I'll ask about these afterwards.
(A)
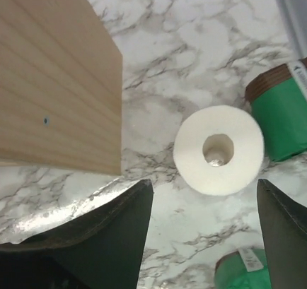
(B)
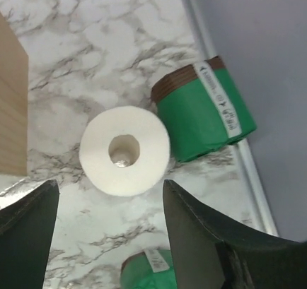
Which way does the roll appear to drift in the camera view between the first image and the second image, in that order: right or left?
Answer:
left
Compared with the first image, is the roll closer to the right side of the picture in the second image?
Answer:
no
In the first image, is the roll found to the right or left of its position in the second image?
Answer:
right
